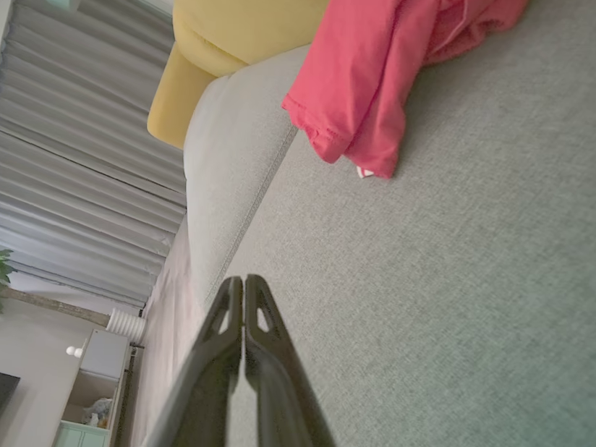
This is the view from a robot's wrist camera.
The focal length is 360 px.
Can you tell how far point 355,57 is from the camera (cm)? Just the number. 21.5
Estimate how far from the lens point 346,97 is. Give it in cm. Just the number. 22.6
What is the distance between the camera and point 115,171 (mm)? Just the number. 3420
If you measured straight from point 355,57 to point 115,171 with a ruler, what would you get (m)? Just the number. 3.734
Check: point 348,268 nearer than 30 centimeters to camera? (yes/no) Yes.
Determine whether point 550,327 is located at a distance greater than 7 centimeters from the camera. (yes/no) Yes.
